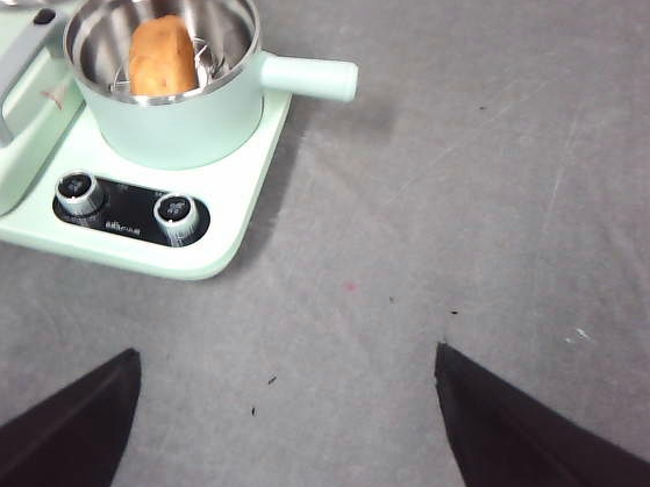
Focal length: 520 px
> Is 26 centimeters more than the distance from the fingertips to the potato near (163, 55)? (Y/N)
N.
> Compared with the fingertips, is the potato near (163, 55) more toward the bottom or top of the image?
Top.
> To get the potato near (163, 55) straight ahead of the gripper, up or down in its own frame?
Up.
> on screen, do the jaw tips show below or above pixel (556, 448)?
Above.
